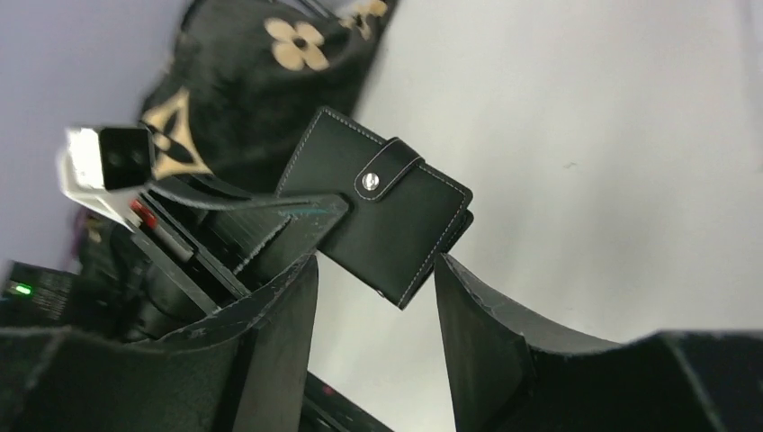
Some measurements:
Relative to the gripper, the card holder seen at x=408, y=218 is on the right.
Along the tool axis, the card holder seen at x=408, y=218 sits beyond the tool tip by 6 centimeters.
